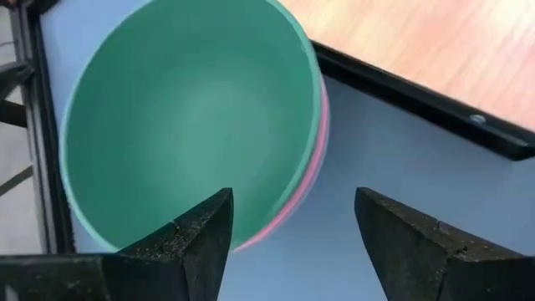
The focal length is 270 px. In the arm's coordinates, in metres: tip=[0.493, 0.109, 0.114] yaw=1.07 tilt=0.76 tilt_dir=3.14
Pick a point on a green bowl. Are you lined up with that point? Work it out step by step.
Green bowl: pixel (192, 120)
Spot straight below the gripper: (337, 215)
Error right in the image ~ -0.082 m
Error up in the image ~ 0.062 m
Image right, in the arm's axes = (cos(yaw), sin(yaw)) = (cos(1.07), sin(1.07)) = (0.480, 0.877)
Image up, in the arm's axes = (-sin(yaw), cos(yaw)) = (-0.877, 0.480)
Move = error right * image right + error up * image up = -0.082 * (0.480, 0.877) + 0.062 * (-0.877, 0.480) = (-0.094, -0.042) m
Goal = tip + move = (0.493, 0.109) + (-0.094, -0.042) = (0.399, 0.067) m
Distance to move = sqrt((-0.094)**2 + (-0.042)**2) = 0.103 m
Lined up (within 0.02 m)? 0.103 >= 0.02, so no
